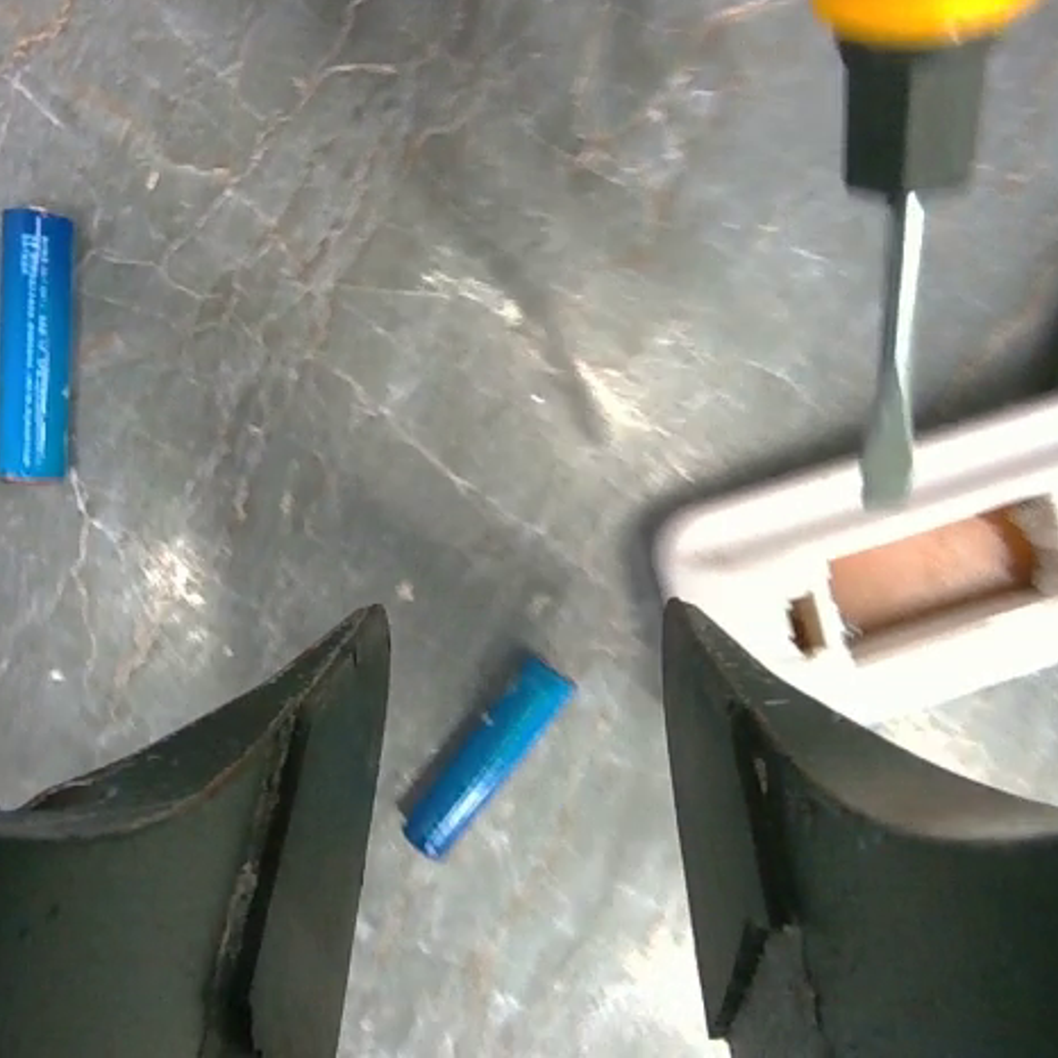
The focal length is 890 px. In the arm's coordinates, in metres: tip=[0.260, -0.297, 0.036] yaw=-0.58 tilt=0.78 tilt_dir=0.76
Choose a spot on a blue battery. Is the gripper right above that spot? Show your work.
Blue battery: at (35, 291)
Where the gripper would land: (497, 603)
Offset right in the picture: about -0.074 m
Offset up in the picture: about 0.057 m
Picture right, in the arm's axes = (cos(yaw), sin(yaw)) = (cos(-0.58), sin(-0.58)) = (0.836, -0.548)
Picture up, in the arm's axes = (-sin(yaw), cos(yaw)) = (0.548, 0.836)
Move = offset right * picture right + offset up * picture up = -0.074 * (0.836, -0.548) + 0.057 * (0.548, 0.836) = (-0.031, 0.088) m
Target = tip + move = (0.260, -0.297) + (-0.031, 0.088) = (0.229, -0.209) m
Distance to move = sqrt((-0.031)^2 + 0.088^2) = 0.093 m
Lined up (within 0.02 m)? 0.093 >= 0.02, so no
